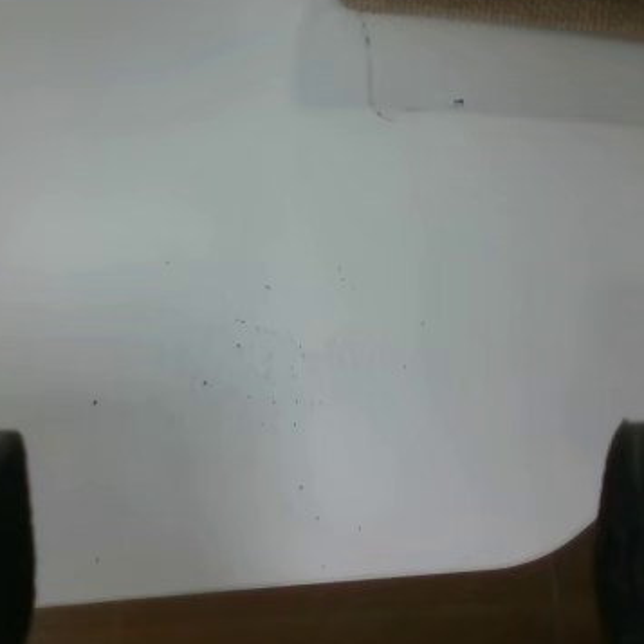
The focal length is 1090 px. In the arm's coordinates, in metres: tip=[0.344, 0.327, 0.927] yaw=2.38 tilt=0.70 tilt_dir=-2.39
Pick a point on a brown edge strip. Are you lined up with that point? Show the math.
Brown edge strip: at (294, 619)
Where the gripper would land, going straight down: (264, 550)
Gap right in the image: about 0.009 m
Gap up in the image: about -0.019 m
Image right, in the arm's axes = (cos(yaw), sin(yaw)) = (cos(2.38), sin(2.38)) = (-0.724, 0.690)
Image up, in the arm's axes = (-sin(yaw), cos(yaw)) = (-0.690, -0.724)
Move = gap right * image right + gap up * image up = 0.009 * (-0.724, 0.690) + (-0.019) * (-0.690, -0.724) = (0.007, 0.020) m
Goal = tip + move = (0.344, 0.327) + (0.007, 0.020) = (0.351, 0.347) m
Distance to move = sqrt(0.007^2 + 0.020^2) = 0.021 m
Lined up (within 0.02 m)? 0.021 >= 0.02, so no
